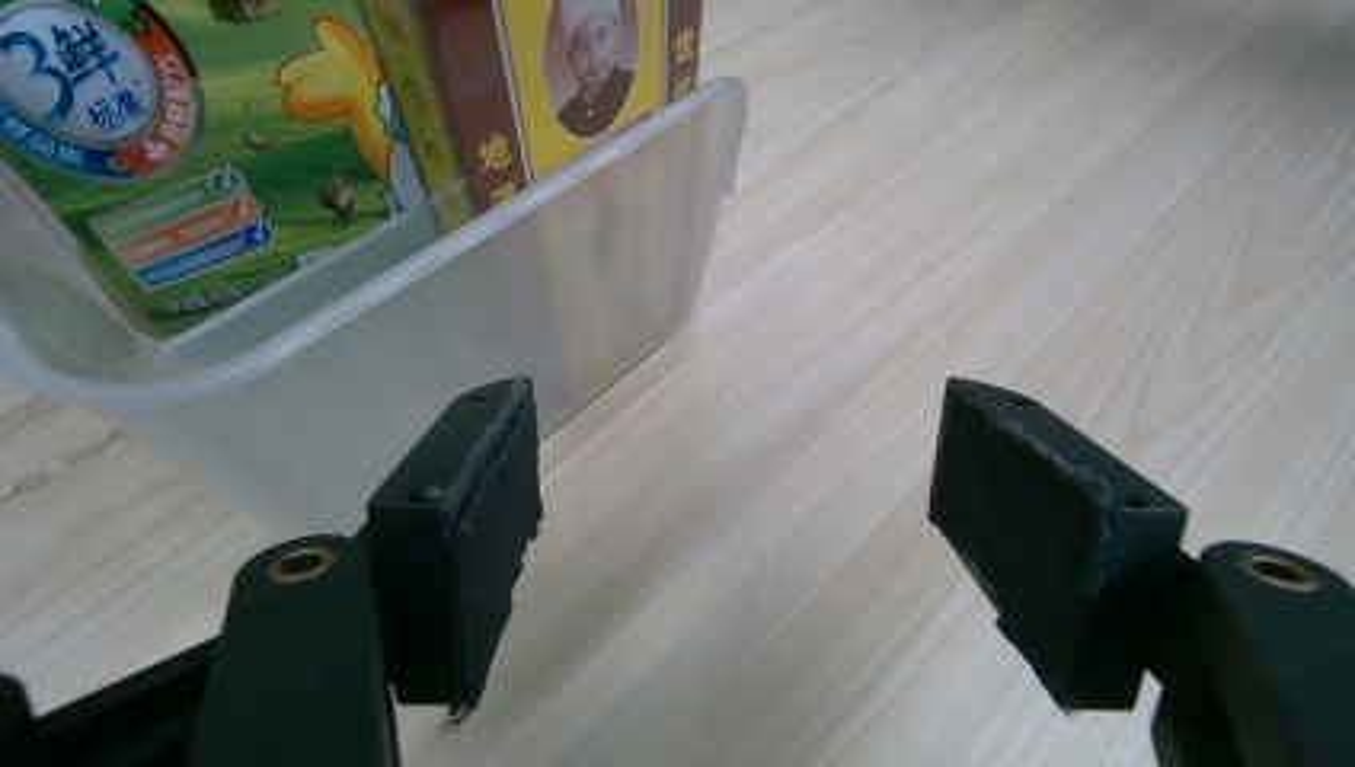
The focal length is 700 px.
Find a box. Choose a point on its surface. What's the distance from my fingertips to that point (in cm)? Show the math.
Where the fingertips would meet: pixel (737, 429), depth ≈ 11.4 cm
Box: pixel (286, 397), depth ≈ 10.2 cm
Forward = object depth - fingertip depth = 10.2 - 11.4 = -1.2 cm
Right of the fingertips ≈ -6.7 cm
Down from the fingertips ≈ -0.5 cm
Distance = √(forward² + right² + down²) = √((-1.2)² + (-6.7)² + (-0.5)²) = 6.8 cm
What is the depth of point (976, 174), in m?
0.264
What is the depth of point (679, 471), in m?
0.190
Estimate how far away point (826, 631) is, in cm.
16.7
